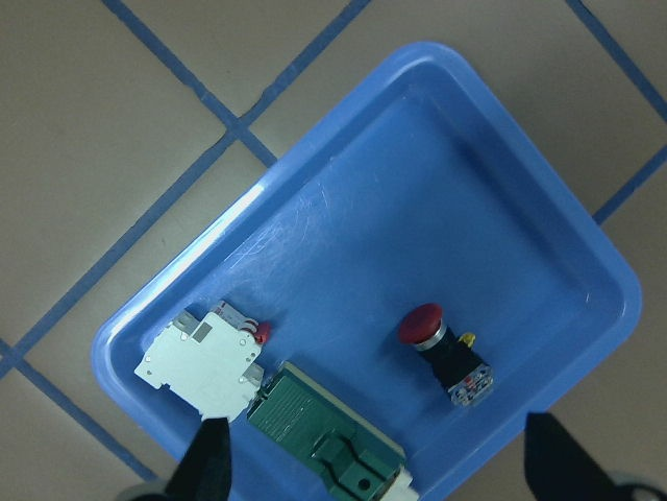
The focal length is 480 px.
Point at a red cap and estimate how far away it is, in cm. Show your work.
Pixel: (422, 323)
Edges: (398, 335), (442, 313)
Size in pixels = √((442 − 398)² + (335 − 313)²) = 49 px
True size ≈ 3.6 cm
Distance from the camera = focal length × true size ÷ size in pixels = 480 × 3.6 ÷ 49 = 35.3 cm
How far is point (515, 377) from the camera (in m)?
0.378
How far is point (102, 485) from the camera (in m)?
0.369
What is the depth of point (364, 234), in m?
0.357
